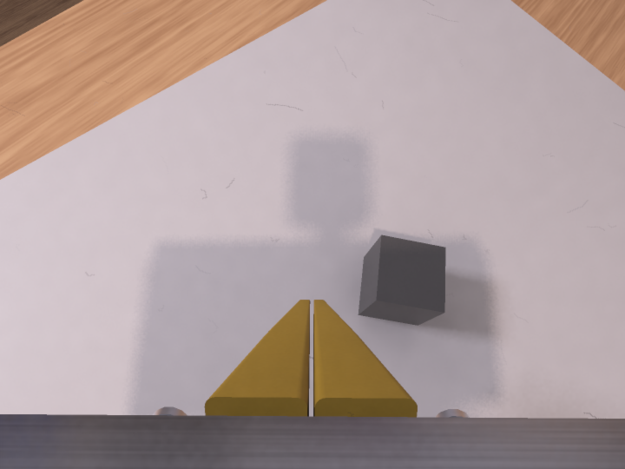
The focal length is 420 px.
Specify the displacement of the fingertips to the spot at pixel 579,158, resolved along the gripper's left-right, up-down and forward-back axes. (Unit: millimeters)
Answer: 165 millimeters to the right; 25 millimeters up; 156 millimeters forward
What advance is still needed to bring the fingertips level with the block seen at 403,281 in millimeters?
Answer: 58 millimeters
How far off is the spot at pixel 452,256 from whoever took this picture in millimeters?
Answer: 219 millimeters
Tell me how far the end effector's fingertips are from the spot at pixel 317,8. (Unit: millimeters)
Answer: 232 millimeters
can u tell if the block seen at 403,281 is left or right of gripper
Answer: right
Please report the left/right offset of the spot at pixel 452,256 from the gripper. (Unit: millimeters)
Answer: 73 millimeters to the right
